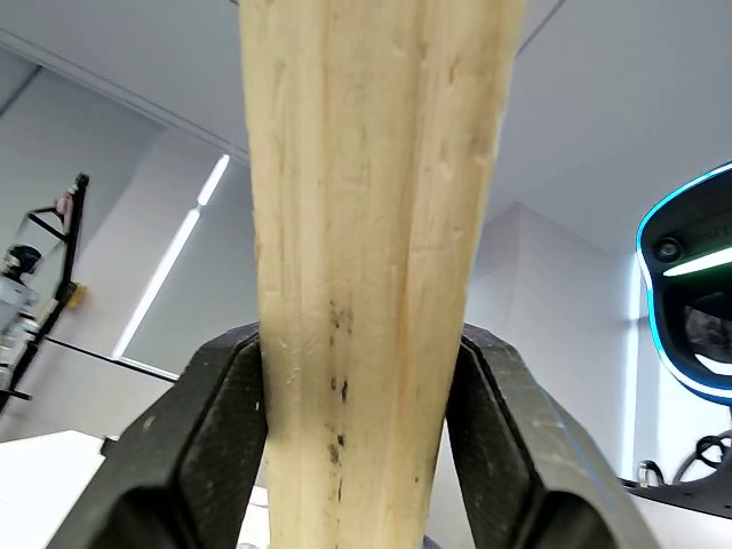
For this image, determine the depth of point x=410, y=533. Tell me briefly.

Its depth is about 83 millimetres.

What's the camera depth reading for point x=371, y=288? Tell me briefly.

It's about 62 millimetres away.

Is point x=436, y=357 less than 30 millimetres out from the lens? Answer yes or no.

No.

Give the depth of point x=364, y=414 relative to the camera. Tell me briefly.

That's 71 millimetres.

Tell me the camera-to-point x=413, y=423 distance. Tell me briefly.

I'd say 71 millimetres.

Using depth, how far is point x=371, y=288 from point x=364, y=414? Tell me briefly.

It's about 27 millimetres.

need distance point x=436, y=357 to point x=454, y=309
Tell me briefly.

Roughly 10 millimetres.

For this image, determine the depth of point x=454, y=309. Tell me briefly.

Its depth is about 62 millimetres.

